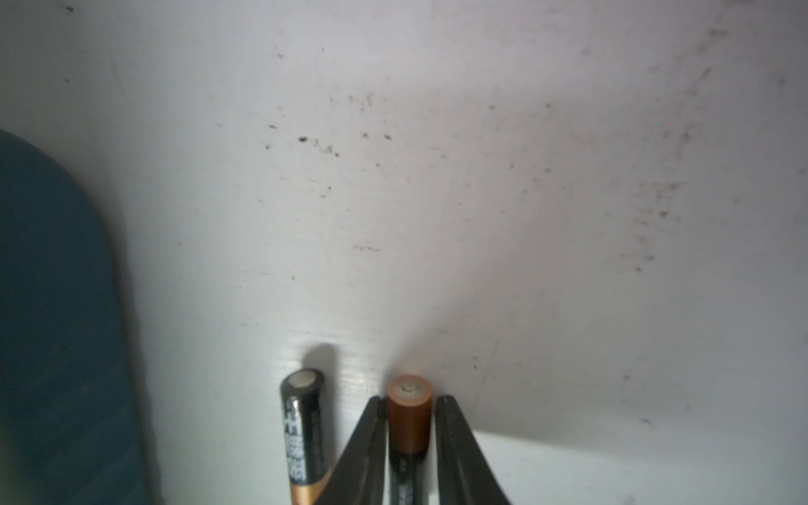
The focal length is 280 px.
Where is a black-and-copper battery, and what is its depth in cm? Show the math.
Position in the image: (307, 455)
Edge pixels: (284, 438), (323, 435)
Apparent size = √((323 − 284)² + (438 − 435)²) = 39 px
Physical size ≈ 1.2 cm
Depth = focal length × physical size ÷ apparent size = 280 × 1.2 ÷ 39 = 8.6 cm
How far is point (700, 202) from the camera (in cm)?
7.5
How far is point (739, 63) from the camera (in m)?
0.069
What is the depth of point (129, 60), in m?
0.085
